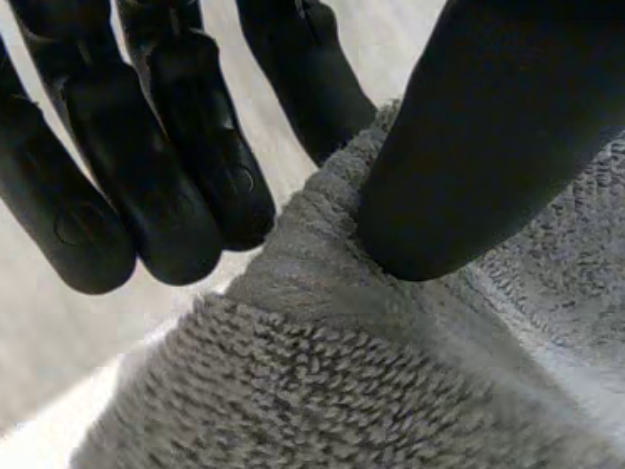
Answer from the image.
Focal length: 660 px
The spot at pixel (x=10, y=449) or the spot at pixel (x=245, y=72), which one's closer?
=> the spot at pixel (x=10, y=449)
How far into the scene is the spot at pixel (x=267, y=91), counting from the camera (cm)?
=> 61.7cm
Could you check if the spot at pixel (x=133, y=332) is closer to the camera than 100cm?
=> yep
